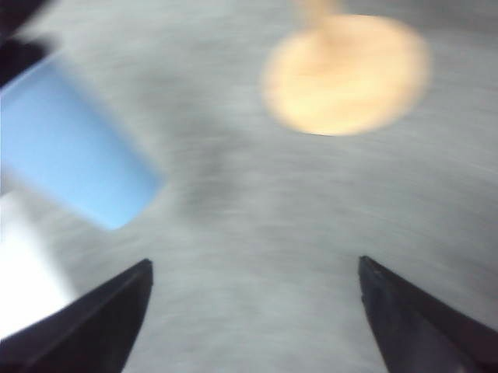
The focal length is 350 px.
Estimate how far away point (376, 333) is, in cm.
11.2
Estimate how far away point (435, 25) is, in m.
0.354
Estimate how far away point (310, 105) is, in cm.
35.1
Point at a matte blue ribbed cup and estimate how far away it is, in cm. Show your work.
Location: (63, 147)
Edge pixels: (4, 87), (126, 222)
Apparent size = √((126 - 4)² + (222 - 87)²) = 182 px
Physical size ≈ 10.9 cm
Distance = focal length × physical size / apparent size = 350 × 10.9 / 182 = 21.0 cm
